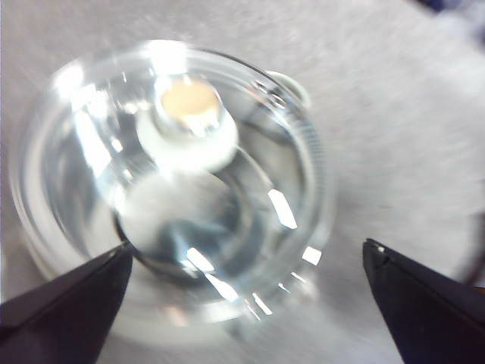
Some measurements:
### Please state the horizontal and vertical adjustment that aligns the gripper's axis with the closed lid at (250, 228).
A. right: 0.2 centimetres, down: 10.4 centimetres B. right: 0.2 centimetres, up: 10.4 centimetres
A

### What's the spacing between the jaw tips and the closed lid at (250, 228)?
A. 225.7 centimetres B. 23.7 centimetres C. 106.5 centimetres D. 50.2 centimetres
B

